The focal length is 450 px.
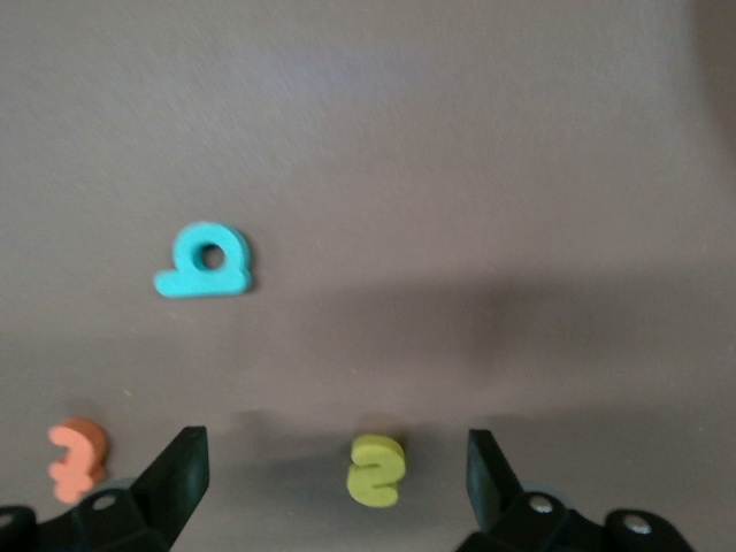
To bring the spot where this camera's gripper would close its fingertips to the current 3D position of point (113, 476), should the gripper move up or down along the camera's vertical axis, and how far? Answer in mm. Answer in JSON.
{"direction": "down", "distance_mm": 21}

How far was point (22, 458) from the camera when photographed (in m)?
0.180

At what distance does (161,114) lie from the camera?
0.156 metres

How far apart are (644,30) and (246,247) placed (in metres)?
0.150

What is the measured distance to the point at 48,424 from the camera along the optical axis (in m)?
0.177

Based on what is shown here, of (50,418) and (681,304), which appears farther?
(50,418)

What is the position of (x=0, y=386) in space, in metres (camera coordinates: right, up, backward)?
(-0.148, -0.044, -0.176)

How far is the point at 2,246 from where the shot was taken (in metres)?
0.167

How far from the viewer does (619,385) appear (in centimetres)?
16.1

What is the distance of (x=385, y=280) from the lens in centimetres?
16.0

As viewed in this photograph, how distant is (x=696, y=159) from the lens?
5.79 inches

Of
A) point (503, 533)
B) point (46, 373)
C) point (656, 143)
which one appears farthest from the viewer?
point (46, 373)

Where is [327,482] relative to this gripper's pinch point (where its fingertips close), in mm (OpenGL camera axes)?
(-6, -20, -10)

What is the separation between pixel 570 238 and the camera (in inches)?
6.05

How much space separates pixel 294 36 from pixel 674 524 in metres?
0.226

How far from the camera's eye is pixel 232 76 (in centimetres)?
15.3

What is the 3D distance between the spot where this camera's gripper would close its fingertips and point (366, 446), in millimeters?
9

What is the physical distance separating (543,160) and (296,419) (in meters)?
0.130

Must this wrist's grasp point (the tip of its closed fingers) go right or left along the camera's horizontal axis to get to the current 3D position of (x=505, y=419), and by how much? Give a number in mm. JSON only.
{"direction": "right", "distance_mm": 61}

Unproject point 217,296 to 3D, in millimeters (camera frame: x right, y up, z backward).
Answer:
(-57, -7, -165)

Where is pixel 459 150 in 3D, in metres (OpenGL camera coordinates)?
(0.030, 0.044, -0.152)

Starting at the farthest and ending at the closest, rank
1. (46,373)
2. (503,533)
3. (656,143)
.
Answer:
(46,373)
(656,143)
(503,533)

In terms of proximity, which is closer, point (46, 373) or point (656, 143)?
point (656, 143)

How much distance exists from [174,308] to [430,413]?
10.4 centimetres

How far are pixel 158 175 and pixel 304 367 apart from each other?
0.288 ft

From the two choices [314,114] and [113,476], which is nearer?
[314,114]

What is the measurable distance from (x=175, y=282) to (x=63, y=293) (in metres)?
0.051
